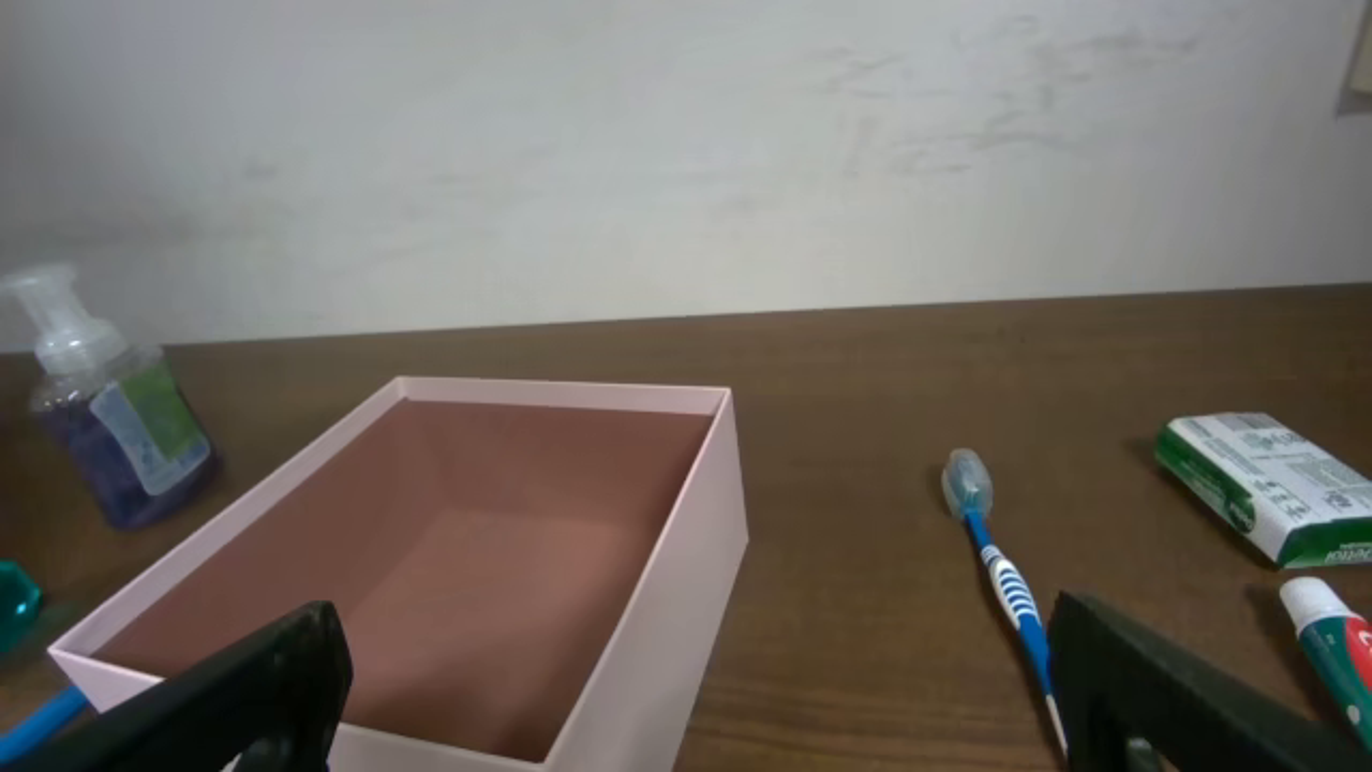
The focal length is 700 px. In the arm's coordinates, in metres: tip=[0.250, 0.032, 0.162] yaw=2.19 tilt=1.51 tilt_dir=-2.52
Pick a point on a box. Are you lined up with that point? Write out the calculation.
Box: at (1283, 492)
Spot straight below the gripper: below the image
Gap right in the image: about 0.250 m
Gap up in the image: about 0.180 m
Image right, in the arm's axes = (cos(yaw), sin(yaw)) = (cos(2.19), sin(2.19)) = (-0.580, 0.814)
Image up, in the arm's axes = (-sin(yaw), cos(yaw)) = (-0.814, -0.580)
Move = gap right * image right + gap up * image up = 0.250 * (-0.580, 0.814) + 0.180 * (-0.814, -0.580) = (-0.292, 0.099) m
Target = tip + move = (0.250, 0.032) + (-0.292, 0.099) = (-0.042, 0.131) m
Distance to move = sqrt((-0.292)^2 + 0.099^2) = 0.308 m
Lined up (within 0.02 m)? 0.308 >= 0.02, so no
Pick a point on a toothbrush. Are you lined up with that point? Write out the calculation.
Toothbrush: at (965, 472)
Spot straight below the gripper: below the image
Gap right in the image: about 0.128 m
Gap up in the image: about 0.228 m
Image right, in the arm's axes = (cos(yaw), sin(yaw)) = (cos(2.19), sin(2.19)) = (-0.580, 0.814)
Image up, in the arm's axes = (-sin(yaw), cos(yaw)) = (-0.814, -0.580)
Move = gap right * image right + gap up * image up = 0.128 * (-0.580, 0.814) + 0.228 * (-0.814, -0.580) = (-0.260, -0.028) m
Target = tip + move = (0.250, 0.032) + (-0.260, -0.028) = (-0.010, 0.004) m
Distance to move = sqrt((-0.260)^2 + (-0.028)^2) = 0.262 m
Lined up (within 0.02 m)? 0.262 >= 0.02, so no
